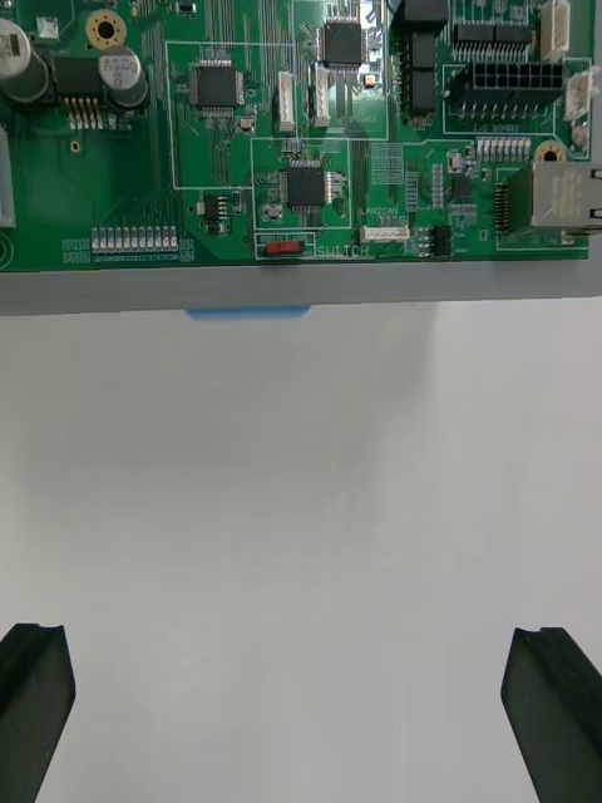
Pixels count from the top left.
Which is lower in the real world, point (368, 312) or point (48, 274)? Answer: Point (368, 312)
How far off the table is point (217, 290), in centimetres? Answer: 14.0 cm
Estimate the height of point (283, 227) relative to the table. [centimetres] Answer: 14.1 cm
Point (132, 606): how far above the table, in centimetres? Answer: 0.0 cm
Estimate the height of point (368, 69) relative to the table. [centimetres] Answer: 14.3 cm
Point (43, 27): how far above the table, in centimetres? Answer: 14.6 cm
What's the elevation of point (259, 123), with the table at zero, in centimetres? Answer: 14.3 cm
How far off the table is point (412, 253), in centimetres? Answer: 13.9 cm
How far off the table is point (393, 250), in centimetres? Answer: 13.9 cm
